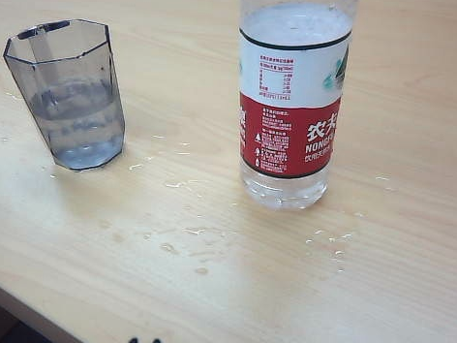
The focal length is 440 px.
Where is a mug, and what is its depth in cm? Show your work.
Pixel: (71, 101)
Opposite edges: (52, 21), (78, 170)
Size in pixels = sqrt((78 - 52)**2 + (170 - 21)**2) = 151 px
True size ~ 12.3 cm
Distance from the camera = focal length * true size / size in pixels = 440 * 12.3 / 151 = 35.8 cm
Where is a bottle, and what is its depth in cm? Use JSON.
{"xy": [293, 91], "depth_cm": 24.5}
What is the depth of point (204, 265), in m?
0.288
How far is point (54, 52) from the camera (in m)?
0.367
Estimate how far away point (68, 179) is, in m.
0.369
